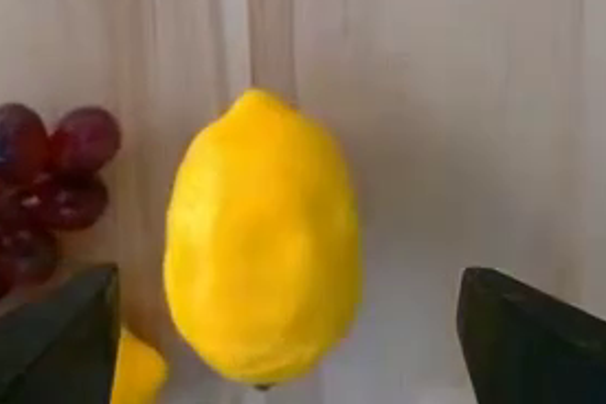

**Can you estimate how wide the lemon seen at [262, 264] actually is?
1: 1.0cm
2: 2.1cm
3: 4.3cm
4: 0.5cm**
3

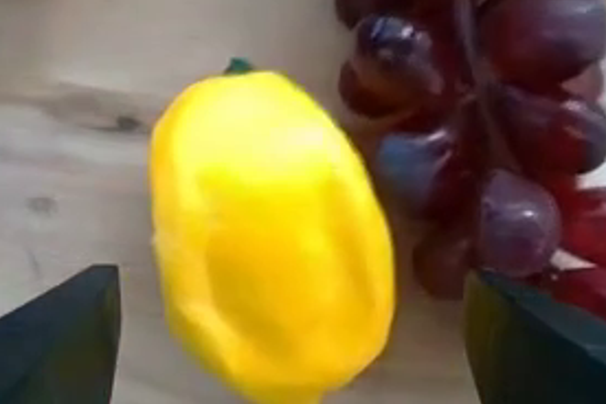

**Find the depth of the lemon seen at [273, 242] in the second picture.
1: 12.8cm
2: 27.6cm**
1

